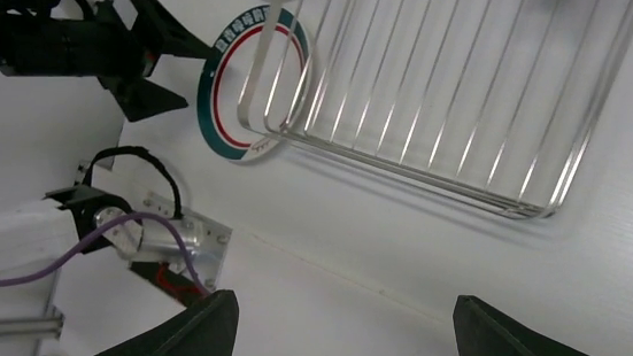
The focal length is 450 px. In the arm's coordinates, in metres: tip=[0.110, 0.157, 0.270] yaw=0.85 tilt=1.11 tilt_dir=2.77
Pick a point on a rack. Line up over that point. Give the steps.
Rack: pixel (463, 75)
Going straight down, the gripper lands at: (534, 302)
Offset right in the image: about -0.049 m
Offset up in the image: about 0.215 m
Image right, in the arm's axes = (cos(yaw), sin(yaw)) = (cos(0.85), sin(0.85)) = (0.660, 0.751)
Image up, in the arm's axes = (-sin(yaw), cos(yaw)) = (-0.751, 0.660)
Move = offset right * image right + offset up * image up = -0.049 * (0.660, 0.751) + 0.215 * (-0.751, 0.660) = (-0.194, 0.105) m
Goal = tip + move = (0.110, 0.157) + (-0.194, 0.105) = (-0.084, 0.262) m
Distance to move = sqrt((-0.194)^2 + 0.105^2) = 0.221 m
Lined up before the move (within 0.02 m)? 0.221 >= 0.02, so no
